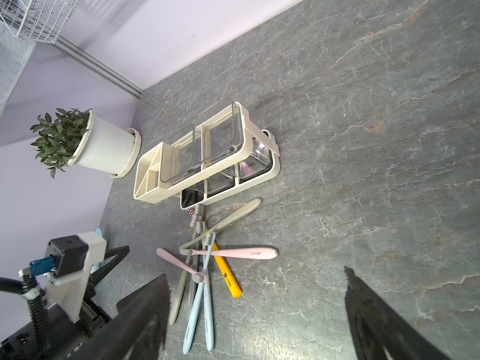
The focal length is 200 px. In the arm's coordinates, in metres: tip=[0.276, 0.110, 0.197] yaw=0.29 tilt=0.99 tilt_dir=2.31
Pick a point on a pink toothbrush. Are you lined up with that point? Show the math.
Pink toothbrush: at (247, 253)
Going straight down, the gripper lands at: (343, 275)
Gap right in the image ≈ -0.127 m
Gap up in the image ≈ 0.024 m
Image right, in the arm's axes = (cos(yaw), sin(yaw)) = (cos(0.29), sin(0.29)) = (0.958, 0.286)
Image up, in the arm's axes = (-sin(yaw), cos(yaw)) = (-0.286, 0.958)
Move = gap right × image right + gap up × image up = -0.127 × (0.958, 0.286) + 0.024 × (-0.286, 0.958) = (-0.129, -0.013) m
New position = tip + move = (0.276, 0.110) + (-0.129, -0.013) = (0.147, 0.097) m
Distance to move = √((-0.129)² + (-0.013)²) = 0.130 m
Lined up (within 0.02 m)? 0.130 ≥ 0.02, so no
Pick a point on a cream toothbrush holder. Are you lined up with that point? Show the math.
Cream toothbrush holder: at (219, 156)
Going straight down, the gripper lands at: (343, 275)
Gap right in the image ≈ -0.120 m
Gap up in the image ≈ 0.137 m
Image right, in the arm's axes = (cos(yaw), sin(yaw)) = (cos(0.29), sin(0.29)) = (0.958, 0.286)
Image up, in the arm's axes = (-sin(yaw), cos(yaw)) = (-0.286, 0.958)
Move = gap right × image right + gap up × image up = -0.120 × (0.958, 0.286) + 0.137 × (-0.286, 0.958) = (-0.154, 0.097) m
New position = tip + move = (0.276, 0.110) + (-0.154, 0.097) = (0.122, 0.207) m
Distance to move = √((-0.154)² + 0.097²) = 0.182 m
Lined up (within 0.02 m)? 0.182 ≥ 0.02, so no
